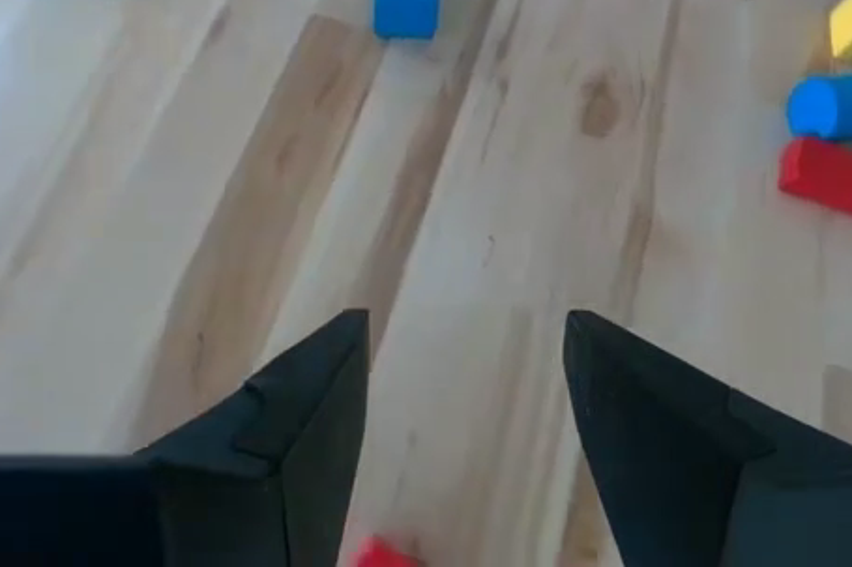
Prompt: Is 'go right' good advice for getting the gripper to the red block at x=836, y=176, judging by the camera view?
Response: yes

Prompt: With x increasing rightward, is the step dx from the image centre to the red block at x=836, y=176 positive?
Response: yes

